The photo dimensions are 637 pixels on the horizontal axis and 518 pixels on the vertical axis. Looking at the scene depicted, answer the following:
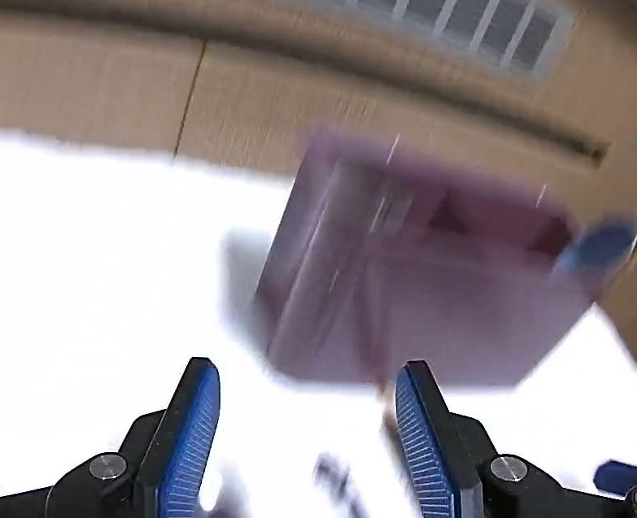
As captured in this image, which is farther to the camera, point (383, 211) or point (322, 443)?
point (322, 443)

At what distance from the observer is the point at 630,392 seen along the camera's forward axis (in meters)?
0.35

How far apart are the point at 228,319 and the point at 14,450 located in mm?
134

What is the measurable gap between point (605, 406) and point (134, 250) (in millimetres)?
349

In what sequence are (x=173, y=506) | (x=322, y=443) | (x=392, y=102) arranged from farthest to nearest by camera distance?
(x=392, y=102) > (x=322, y=443) > (x=173, y=506)

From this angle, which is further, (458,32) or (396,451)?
(458,32)

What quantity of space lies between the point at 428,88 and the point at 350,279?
24.0 cm

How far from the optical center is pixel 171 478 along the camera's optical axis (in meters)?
0.08

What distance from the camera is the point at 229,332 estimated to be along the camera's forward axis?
261 mm

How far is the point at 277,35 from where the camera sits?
318 mm

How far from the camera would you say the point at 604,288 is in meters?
0.25

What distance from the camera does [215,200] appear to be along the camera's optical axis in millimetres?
347

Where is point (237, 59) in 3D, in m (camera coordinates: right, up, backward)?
(-0.056, 0.137, -0.323)

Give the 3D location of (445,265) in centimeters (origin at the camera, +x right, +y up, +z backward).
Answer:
(5.3, -0.3, -20.6)

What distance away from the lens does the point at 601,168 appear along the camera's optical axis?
0.50 metres

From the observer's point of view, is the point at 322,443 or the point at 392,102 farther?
the point at 392,102

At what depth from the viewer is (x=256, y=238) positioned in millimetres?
332

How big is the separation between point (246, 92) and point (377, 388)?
219 mm

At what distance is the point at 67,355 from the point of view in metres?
0.21

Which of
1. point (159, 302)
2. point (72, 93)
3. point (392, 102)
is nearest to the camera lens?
point (159, 302)

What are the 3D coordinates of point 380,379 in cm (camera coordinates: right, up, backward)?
(3.2, -6.3, -25.5)

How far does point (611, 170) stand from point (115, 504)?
0.59 m

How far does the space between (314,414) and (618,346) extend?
0.31 metres
